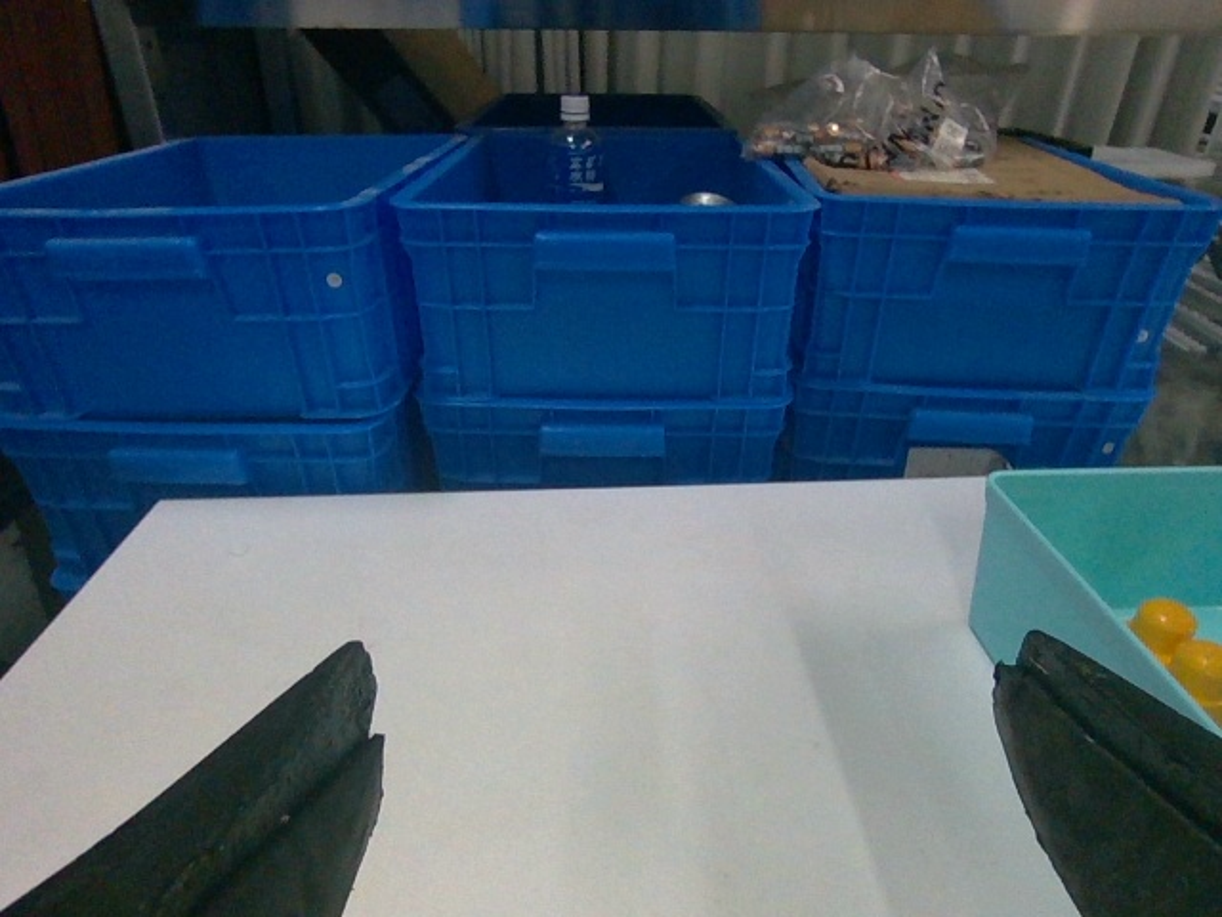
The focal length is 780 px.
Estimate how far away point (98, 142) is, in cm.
85.6
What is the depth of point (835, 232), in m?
0.61
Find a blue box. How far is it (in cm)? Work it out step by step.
Location: (642, 295)
Edges: (413, 264), (797, 264)
Size in the image = 797 - 413 = 384 px
Actual size ~ 28.8 cm
Distance = focal length * actual size / size in the image = 780 * 28.8 / 384 = 58.5 cm
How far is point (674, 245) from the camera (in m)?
0.56
